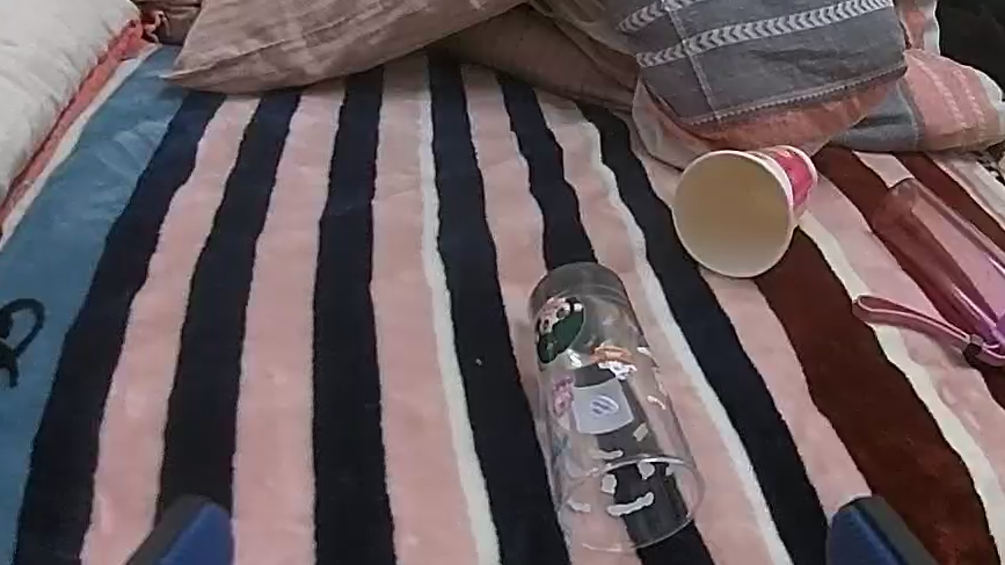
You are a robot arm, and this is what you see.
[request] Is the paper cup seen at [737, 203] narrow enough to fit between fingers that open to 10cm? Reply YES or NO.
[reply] YES.
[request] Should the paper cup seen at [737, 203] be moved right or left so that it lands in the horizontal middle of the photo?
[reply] Left.
